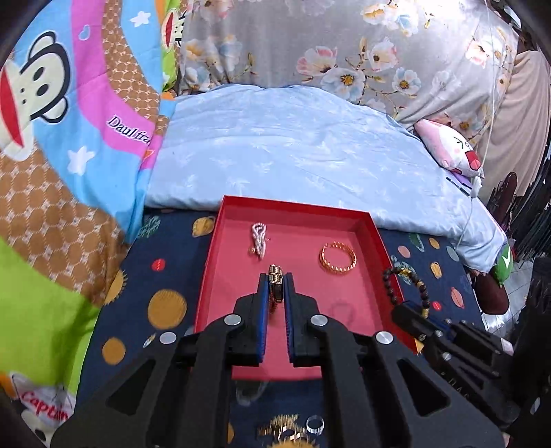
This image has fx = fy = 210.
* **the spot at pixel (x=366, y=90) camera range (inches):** 33
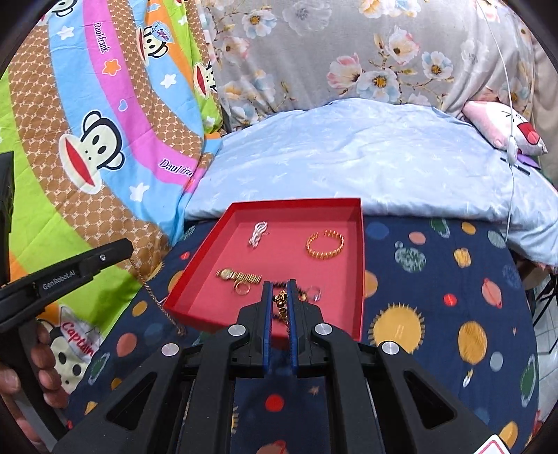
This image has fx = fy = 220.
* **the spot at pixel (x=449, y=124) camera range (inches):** 25
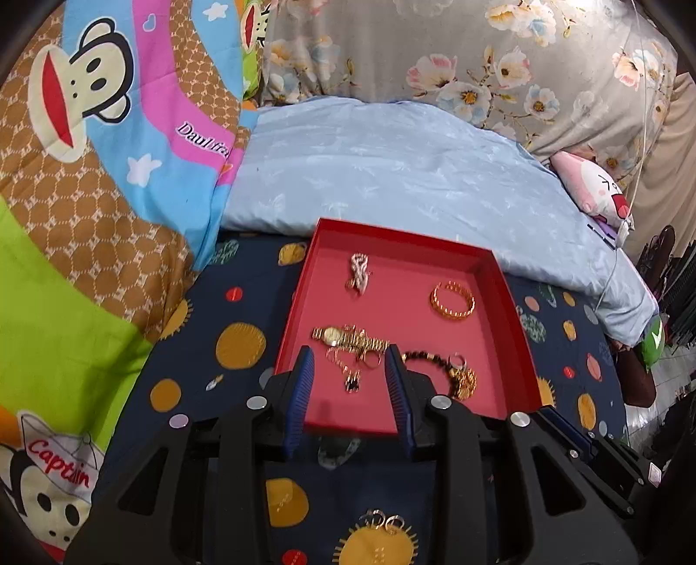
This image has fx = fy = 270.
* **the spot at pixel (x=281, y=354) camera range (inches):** 8
